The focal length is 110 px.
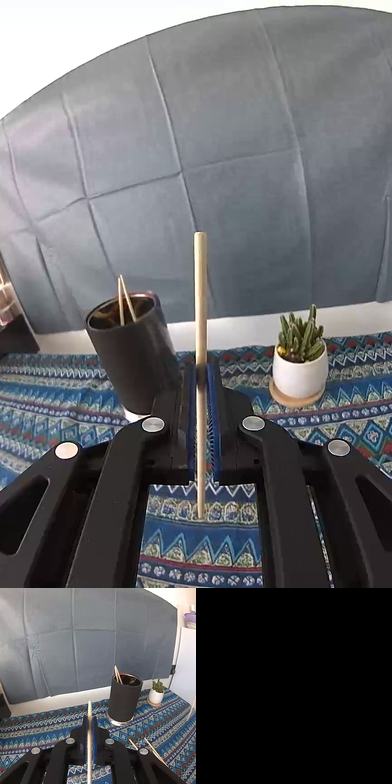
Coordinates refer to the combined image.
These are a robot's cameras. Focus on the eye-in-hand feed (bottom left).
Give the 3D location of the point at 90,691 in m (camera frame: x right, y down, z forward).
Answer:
(-0.042, 0.031, 0.591)

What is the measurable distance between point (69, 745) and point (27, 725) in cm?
38.8

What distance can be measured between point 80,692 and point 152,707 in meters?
0.38

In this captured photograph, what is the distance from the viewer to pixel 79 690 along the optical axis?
0.56 meters

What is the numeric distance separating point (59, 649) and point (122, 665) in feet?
1.12

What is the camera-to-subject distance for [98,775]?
0.22m

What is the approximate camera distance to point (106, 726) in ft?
1.26

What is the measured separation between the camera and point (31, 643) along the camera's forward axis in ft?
1.22

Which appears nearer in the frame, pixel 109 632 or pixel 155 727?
pixel 155 727

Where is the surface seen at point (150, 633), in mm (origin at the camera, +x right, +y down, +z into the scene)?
(322, -319, 565)

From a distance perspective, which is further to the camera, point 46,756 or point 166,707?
point 166,707

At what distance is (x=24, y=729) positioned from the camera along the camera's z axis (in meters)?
0.32

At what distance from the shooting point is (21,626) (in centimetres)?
31.9

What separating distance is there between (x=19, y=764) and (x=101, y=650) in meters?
0.52

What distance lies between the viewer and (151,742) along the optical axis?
12.53 inches

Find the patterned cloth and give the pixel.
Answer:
(35,737)

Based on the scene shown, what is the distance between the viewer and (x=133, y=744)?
0.31 metres

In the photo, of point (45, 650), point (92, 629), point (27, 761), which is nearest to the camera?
point (27, 761)
